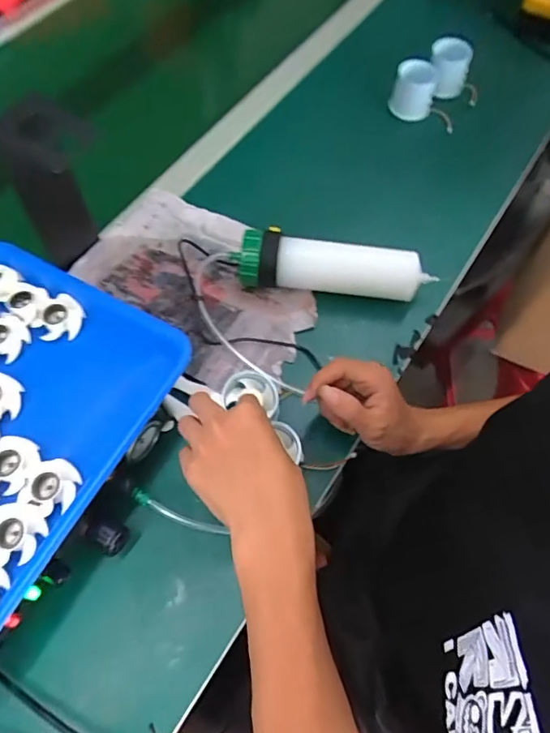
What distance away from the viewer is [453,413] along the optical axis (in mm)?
465

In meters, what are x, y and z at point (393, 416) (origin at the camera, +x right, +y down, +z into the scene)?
(0.101, 0.043, 0.414)

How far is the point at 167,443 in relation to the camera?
473 millimetres

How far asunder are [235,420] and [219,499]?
0.184 ft

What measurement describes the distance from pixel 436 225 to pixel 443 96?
0.184 m

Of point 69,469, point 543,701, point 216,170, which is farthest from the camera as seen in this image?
point 216,170

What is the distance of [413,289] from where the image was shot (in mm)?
541

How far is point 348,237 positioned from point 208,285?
0.304 metres

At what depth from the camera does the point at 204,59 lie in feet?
3.368

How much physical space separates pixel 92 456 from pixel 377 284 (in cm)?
34.6

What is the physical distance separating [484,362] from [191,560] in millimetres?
1074

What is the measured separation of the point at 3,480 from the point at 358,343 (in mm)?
364

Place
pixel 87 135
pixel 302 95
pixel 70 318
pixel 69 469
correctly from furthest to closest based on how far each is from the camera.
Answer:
pixel 87 135 > pixel 302 95 > pixel 70 318 > pixel 69 469

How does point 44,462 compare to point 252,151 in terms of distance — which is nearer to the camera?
point 44,462

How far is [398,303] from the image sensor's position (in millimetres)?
549

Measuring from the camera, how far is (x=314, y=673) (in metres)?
0.297

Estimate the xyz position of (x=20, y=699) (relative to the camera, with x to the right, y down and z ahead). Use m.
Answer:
(-0.203, 0.265, 0.385)

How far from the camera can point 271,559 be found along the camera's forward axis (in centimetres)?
31.5

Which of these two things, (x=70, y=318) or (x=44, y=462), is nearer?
(x=44, y=462)

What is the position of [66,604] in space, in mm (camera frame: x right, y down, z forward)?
(-178, 204, 414)

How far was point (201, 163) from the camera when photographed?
64.5 cm

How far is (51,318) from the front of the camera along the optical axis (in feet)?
1.486

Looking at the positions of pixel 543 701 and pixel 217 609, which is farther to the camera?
pixel 217 609
